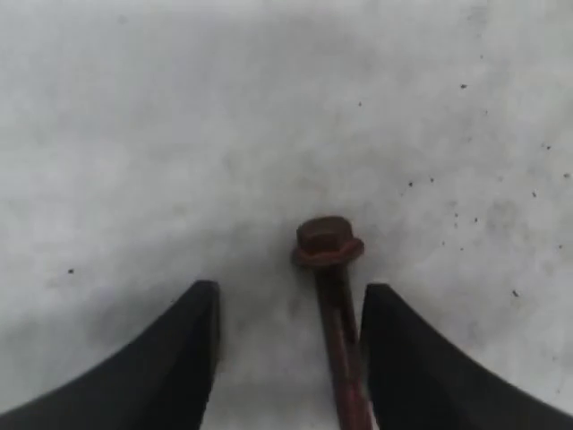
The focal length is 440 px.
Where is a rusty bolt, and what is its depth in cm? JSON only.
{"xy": [342, 340], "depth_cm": 12.9}
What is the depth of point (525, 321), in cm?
15.9
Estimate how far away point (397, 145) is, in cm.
13.9
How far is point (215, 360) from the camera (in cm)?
12.6
